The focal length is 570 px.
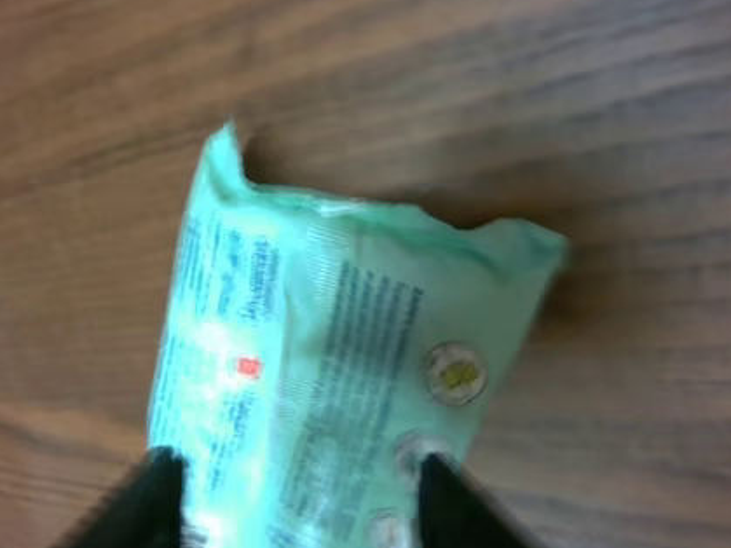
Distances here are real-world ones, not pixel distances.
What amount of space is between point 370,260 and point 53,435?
12.7 cm

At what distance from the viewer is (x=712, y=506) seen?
0.126 metres

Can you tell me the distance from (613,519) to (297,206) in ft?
0.326

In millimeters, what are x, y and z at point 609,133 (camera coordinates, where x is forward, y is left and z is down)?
(122, -50, -29)

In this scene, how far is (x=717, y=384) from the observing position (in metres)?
0.123

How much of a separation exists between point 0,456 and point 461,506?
0.177m

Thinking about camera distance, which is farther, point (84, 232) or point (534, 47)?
point (84, 232)

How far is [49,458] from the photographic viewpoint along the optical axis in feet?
0.576

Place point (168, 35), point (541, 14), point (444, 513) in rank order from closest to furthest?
point (444, 513) → point (541, 14) → point (168, 35)

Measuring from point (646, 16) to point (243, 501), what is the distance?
5.45 inches

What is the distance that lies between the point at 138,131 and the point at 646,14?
12.4 cm

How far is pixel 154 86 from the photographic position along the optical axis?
149 mm

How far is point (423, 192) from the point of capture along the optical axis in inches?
5.25

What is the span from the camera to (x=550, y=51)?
123 mm

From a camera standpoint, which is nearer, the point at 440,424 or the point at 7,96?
the point at 440,424

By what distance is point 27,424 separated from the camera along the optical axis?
0.579 ft

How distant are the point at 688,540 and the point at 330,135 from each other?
12.0 centimetres

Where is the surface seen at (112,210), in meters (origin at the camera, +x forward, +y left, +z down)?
(0.157, 0.073, -0.018)

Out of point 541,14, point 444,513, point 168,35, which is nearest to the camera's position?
point 444,513

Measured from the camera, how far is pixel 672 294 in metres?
0.123

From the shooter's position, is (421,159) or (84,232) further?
(84,232)

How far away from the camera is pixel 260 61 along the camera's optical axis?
14.0 cm

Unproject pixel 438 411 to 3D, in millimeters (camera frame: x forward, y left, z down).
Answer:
(130, -16, 31)
